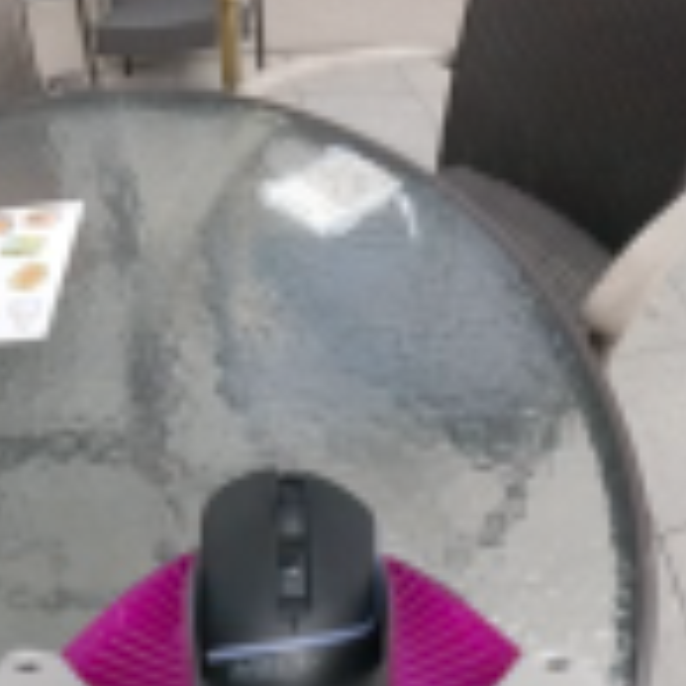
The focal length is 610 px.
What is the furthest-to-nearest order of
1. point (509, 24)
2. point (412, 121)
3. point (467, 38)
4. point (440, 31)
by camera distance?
point (440, 31), point (412, 121), point (467, 38), point (509, 24)

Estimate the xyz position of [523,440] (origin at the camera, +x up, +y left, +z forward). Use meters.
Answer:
(-0.056, -0.106, 0.342)

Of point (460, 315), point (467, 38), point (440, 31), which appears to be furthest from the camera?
point (440, 31)

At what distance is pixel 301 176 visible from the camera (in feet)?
1.639

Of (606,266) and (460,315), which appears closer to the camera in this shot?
(460,315)

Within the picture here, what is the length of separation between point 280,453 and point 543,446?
0.153 m

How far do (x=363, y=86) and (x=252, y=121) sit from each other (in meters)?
1.956

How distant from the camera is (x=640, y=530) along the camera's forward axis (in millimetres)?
297

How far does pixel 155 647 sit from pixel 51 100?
666 mm

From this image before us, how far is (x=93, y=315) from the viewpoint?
15.17 inches

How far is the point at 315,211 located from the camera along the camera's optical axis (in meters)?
0.469

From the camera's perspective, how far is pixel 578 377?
373mm

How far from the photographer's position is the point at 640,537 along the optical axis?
11.60 inches

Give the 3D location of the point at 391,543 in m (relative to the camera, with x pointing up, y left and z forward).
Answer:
(-0.102, -0.026, 0.296)

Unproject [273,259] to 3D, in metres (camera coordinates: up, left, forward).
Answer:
(0.060, 0.049, 0.429)

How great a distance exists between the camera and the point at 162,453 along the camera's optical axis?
321 mm

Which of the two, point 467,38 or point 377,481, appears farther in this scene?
point 467,38

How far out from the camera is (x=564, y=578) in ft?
0.941

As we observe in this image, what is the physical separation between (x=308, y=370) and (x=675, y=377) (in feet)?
4.447

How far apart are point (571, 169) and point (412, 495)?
0.869m

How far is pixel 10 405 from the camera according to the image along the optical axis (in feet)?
1.086

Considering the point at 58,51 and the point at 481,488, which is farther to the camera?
the point at 58,51

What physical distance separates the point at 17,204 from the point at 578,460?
482mm
